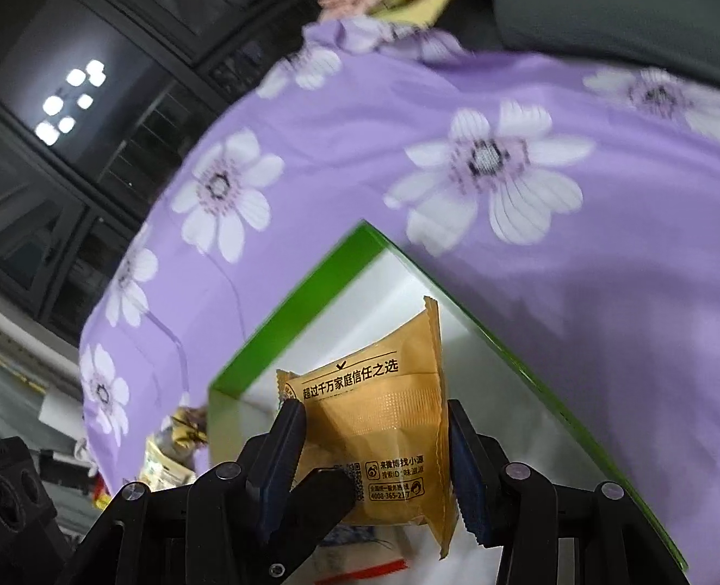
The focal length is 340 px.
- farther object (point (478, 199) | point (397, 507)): point (478, 199)
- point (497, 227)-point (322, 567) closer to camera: point (322, 567)
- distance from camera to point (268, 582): 64 mm
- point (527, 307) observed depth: 208 mm
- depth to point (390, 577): 145 mm
